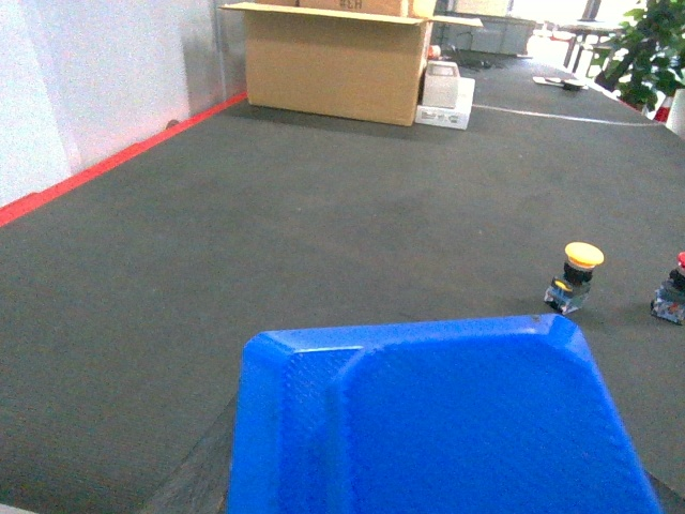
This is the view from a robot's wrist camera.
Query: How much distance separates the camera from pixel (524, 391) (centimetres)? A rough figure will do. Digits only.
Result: 6
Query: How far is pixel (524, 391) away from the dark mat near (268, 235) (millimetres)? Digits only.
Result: 586
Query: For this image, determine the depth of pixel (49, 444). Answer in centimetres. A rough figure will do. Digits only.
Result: 34
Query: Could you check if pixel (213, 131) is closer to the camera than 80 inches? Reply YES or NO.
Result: YES
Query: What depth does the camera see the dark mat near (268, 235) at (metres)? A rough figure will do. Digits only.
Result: 0.63
